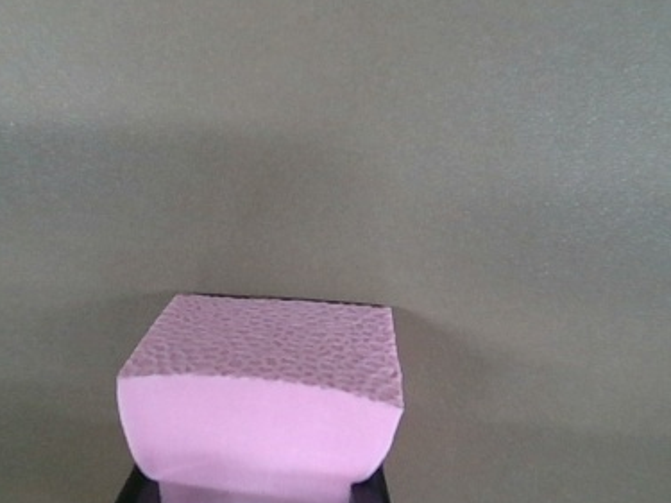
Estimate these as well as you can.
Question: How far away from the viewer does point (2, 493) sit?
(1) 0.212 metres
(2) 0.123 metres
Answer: 1

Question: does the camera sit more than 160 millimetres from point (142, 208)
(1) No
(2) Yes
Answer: 2

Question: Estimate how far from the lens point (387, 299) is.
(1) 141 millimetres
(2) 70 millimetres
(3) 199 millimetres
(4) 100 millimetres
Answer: 3

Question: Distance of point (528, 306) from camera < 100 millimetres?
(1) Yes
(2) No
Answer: 2

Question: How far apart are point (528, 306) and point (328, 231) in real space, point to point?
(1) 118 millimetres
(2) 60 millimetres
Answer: 2

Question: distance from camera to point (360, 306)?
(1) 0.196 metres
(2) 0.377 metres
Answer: 1

